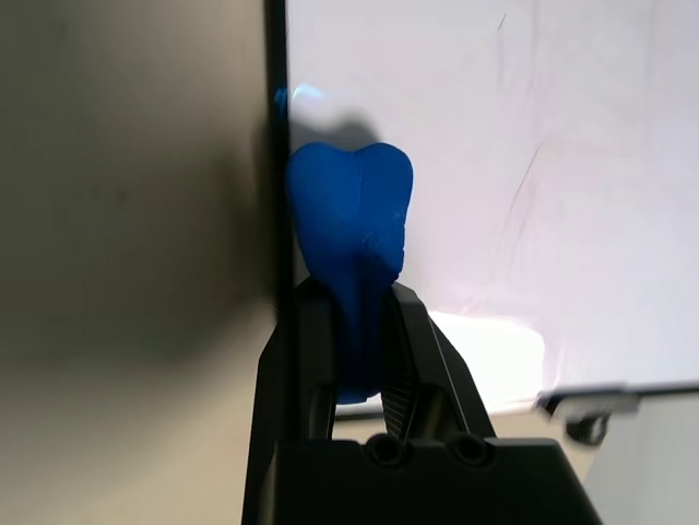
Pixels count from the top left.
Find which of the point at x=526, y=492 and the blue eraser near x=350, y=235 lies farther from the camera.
blue eraser near x=350, y=235

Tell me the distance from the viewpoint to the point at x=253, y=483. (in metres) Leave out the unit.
0.069

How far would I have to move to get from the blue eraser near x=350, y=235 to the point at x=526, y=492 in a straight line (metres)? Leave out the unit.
0.075

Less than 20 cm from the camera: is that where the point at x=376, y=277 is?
yes

